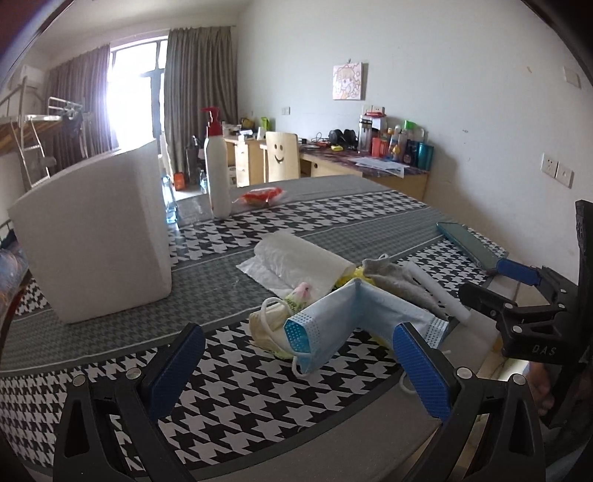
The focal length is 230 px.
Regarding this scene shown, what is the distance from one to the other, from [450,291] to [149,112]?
13.379 feet

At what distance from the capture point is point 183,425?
115 millimetres

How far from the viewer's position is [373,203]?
0.484m

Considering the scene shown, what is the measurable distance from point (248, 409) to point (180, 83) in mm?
3975

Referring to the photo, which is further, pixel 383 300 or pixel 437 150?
pixel 437 150

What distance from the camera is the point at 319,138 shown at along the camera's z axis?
173.1 cm

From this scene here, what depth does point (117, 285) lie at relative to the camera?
7.06 inches

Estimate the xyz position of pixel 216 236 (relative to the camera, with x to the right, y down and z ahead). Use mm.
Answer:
(-127, -33, 336)

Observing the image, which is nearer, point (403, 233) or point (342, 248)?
point (342, 248)

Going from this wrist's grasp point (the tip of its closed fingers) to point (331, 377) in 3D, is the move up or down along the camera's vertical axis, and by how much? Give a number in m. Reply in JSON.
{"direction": "down", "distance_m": 0.059}

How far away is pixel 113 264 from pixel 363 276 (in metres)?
0.259

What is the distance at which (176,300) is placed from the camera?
0.219 metres

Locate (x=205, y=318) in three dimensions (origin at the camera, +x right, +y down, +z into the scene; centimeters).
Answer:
(-9.0, 5.9, 20.4)

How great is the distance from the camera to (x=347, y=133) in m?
1.277

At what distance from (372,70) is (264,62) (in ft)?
5.785

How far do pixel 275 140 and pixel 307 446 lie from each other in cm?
132.9

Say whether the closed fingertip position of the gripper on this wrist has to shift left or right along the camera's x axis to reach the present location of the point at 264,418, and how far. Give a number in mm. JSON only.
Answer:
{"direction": "left", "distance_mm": 23}

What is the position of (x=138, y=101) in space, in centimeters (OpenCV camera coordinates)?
(-247.9, -243.3, 223.0)

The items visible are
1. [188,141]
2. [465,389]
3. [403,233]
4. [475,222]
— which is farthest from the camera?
[188,141]

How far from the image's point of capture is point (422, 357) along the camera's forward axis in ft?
0.244

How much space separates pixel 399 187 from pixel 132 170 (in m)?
0.989

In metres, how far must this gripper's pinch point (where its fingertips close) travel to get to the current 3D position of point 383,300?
0.071

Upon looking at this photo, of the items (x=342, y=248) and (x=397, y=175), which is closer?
(x=342, y=248)

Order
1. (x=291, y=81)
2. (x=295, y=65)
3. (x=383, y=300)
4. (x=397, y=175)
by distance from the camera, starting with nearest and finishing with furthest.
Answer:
(x=383, y=300) → (x=397, y=175) → (x=295, y=65) → (x=291, y=81)

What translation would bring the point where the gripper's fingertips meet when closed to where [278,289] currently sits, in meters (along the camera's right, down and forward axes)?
(-0.020, -0.002, 0.110)

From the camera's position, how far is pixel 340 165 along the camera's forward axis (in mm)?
856

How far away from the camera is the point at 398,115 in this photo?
1067 mm
